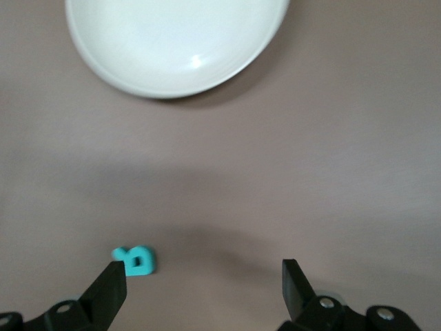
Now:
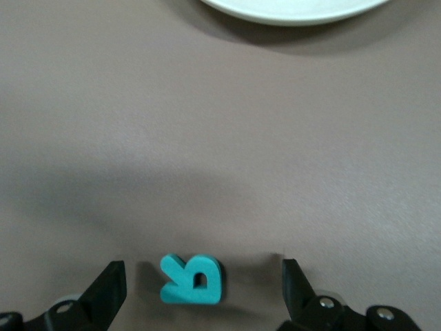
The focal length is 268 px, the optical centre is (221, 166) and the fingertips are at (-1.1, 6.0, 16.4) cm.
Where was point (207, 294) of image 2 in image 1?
[142, 269]
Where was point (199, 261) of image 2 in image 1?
[137, 249]
